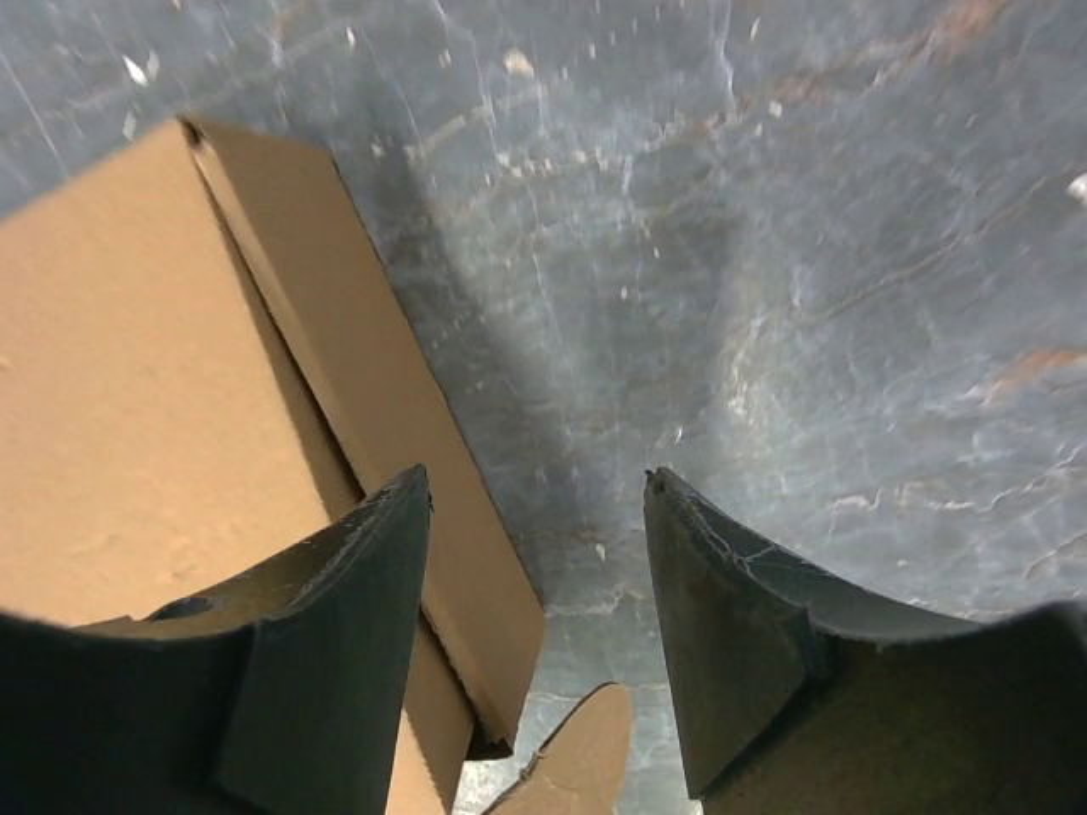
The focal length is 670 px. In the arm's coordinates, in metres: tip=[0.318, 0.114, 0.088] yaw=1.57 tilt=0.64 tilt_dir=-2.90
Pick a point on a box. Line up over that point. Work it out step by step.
Box: at (213, 365)
Spot straight below the gripper: (576, 399)
Offset right in the picture ≈ -0.080 m
Offset up in the picture ≈ 0.024 m
Picture right, in the arm's axes = (cos(yaw), sin(yaw)) = (cos(1.57), sin(1.57)) = (0.001, 1.000)
Picture up, in the arm's axes = (-sin(yaw), cos(yaw)) = (-1.000, 0.001)
Move = offset right * picture right + offset up * picture up = -0.080 * (0.001, 1.000) + 0.024 * (-1.000, 0.001) = (-0.024, -0.080) m
Goal = tip + move = (0.318, 0.114) + (-0.024, -0.080) = (0.294, 0.034) m
Distance to move = sqrt((-0.024)^2 + (-0.080)^2) = 0.084 m
Lined up already (within 0.02 m)? 0.084 >= 0.02, so no
